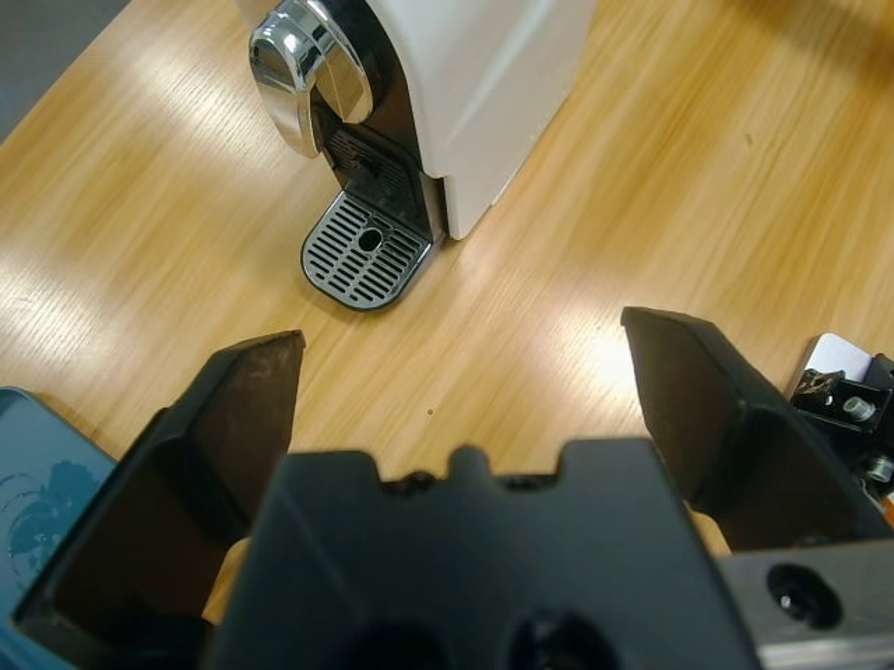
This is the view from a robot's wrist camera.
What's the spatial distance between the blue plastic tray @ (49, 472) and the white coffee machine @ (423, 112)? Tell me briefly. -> The distance is about 37.9 centimetres.
